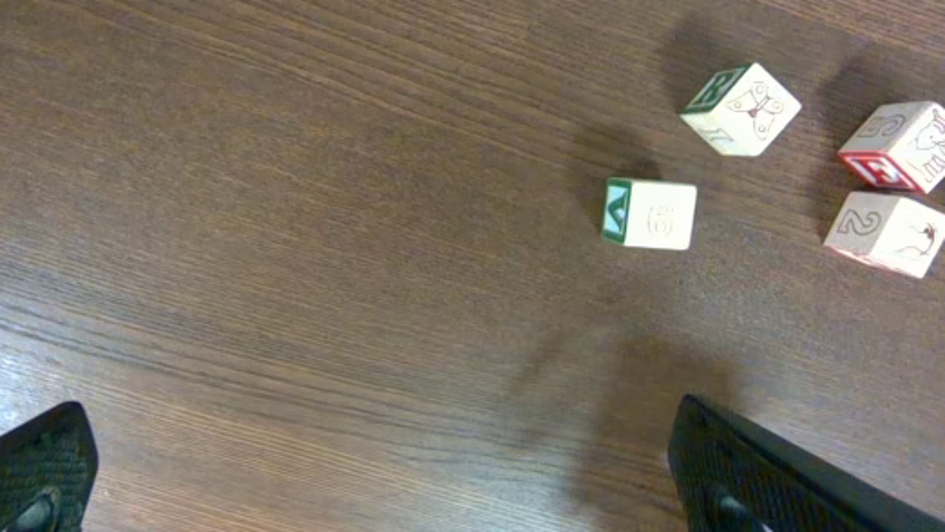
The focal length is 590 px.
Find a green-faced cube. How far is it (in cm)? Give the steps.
Pixel: (649, 210)
Opposite edges: (645, 247), (653, 181)
Size in the image = √((653 - 645)² + (247 - 181)²) = 66 px
True size ≈ 3.1 cm
Depth = focal length × true size / size in the image = 590 × 3.1 / 66 = 27.7 cm
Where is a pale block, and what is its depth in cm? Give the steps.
Pixel: (886, 232)
Opposite edges: (874, 267), (902, 198)
Size in the image = √((902 - 874)² + (267 - 198)²) = 74 px
True size ≈ 3.4 cm
Depth = focal length × true size / size in the image = 590 × 3.4 / 74 = 27.1 cm
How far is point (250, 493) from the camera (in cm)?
31.2
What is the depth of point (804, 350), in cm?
31.0
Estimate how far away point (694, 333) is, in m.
0.31
